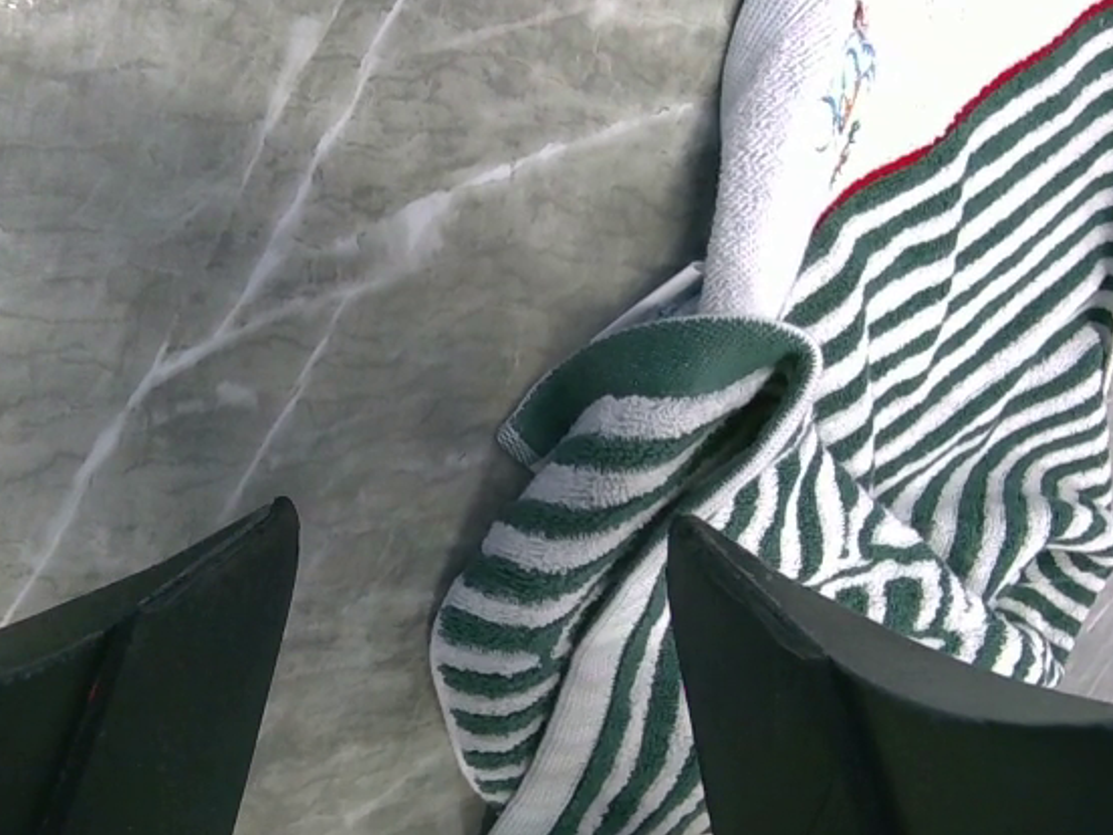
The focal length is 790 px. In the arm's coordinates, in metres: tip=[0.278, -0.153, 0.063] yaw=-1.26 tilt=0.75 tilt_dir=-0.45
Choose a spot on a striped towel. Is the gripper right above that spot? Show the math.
Striped towel: at (866, 392)
Spot straight below the gripper: (370, 438)
Offset right in the image ≈ 0.163 m
Offset up in the image ≈ -0.009 m (measured in the arm's xy plane; from this camera angle, the point appears above the landing spot)
Image right, in the arm's axes = (cos(yaw), sin(yaw)) = (cos(-1.26), sin(-1.26)) = (0.306, -0.952)
Image up, in the arm's axes = (-sin(yaw), cos(yaw)) = (0.952, 0.306)
Move = offset right × image right + offset up × image up = 0.163 × (0.306, -0.952) + (-0.009) × (0.952, 0.306) = (0.041, -0.158) m
Target = tip + move = (0.278, -0.153) + (0.041, -0.158) = (0.319, -0.311) m
Length of the move = √(0.041² + (-0.158)²) = 0.163 m
Lined up (within 0.02 m)? 0.163 ≥ 0.02, so no
